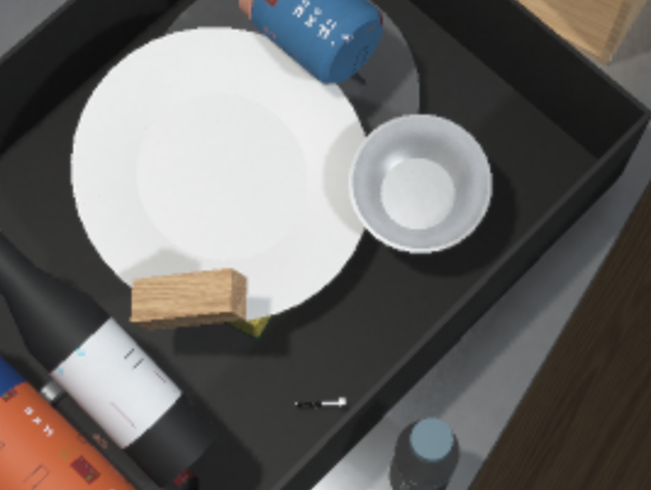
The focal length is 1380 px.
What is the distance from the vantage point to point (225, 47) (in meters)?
1.14

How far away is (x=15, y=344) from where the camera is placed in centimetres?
113.5

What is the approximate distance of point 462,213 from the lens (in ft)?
3.69

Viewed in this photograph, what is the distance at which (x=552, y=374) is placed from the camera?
1978mm

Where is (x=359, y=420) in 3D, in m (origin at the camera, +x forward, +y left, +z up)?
(1.033, -0.026, -0.132)

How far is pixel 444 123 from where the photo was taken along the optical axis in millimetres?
1117

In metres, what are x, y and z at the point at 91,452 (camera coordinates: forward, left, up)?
(0.974, 0.166, -0.147)

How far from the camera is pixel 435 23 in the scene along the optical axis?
1244mm

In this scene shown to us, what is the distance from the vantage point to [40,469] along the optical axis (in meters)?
0.94

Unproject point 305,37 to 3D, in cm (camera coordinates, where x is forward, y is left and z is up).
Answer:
(108.5, 1.5, 16.1)

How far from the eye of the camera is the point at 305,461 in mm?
983

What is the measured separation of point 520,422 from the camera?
6.404 ft
